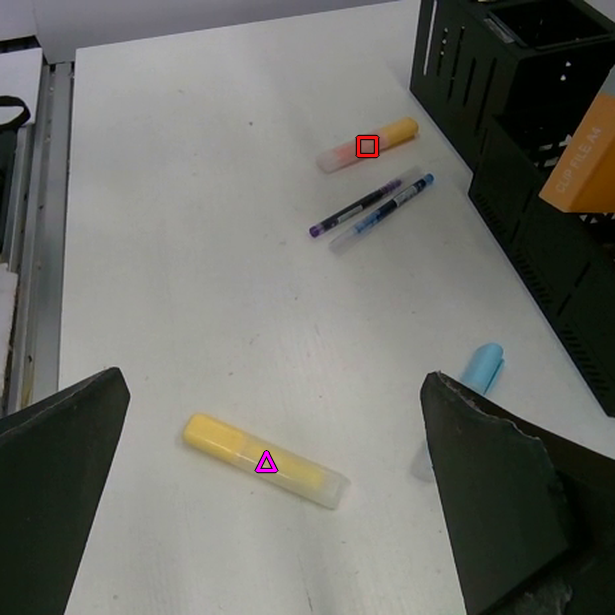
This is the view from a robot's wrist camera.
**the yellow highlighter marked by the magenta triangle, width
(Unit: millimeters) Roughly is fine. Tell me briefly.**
My estimate is 24 millimetres.

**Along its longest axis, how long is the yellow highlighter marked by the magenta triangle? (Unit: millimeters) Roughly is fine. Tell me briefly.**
118 millimetres.

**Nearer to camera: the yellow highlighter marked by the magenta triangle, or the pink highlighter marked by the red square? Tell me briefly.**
The yellow highlighter is closer to the camera.

